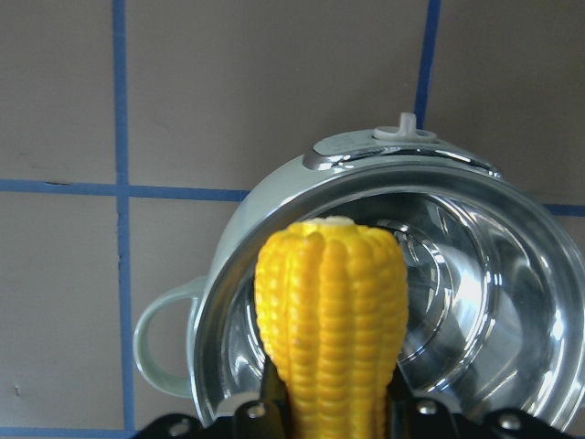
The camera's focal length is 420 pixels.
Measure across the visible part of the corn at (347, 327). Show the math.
True size ≈ 4.7 cm
Edge pixels: (259, 327), (405, 327)
Size in the image = 405 − 259 = 146 px
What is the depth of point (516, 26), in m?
0.335
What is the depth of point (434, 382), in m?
0.326
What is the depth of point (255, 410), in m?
0.112
